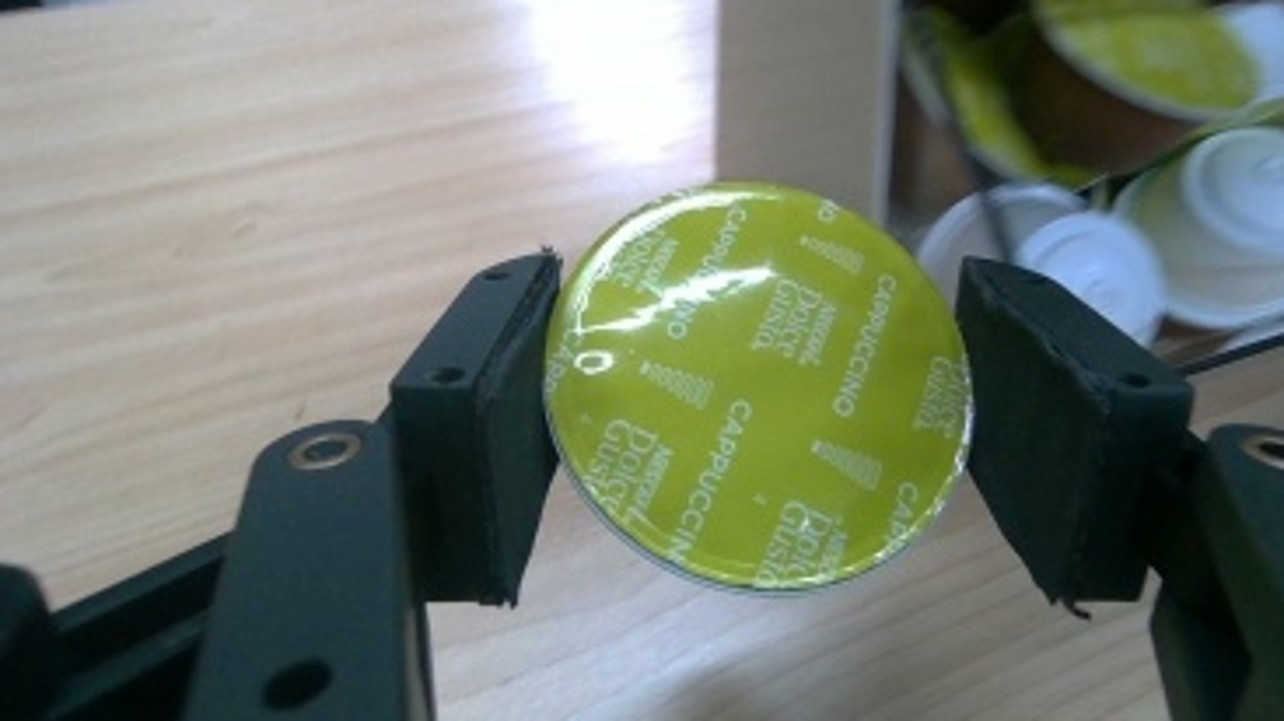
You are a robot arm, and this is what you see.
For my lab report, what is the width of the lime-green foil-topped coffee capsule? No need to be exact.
about 2 inches
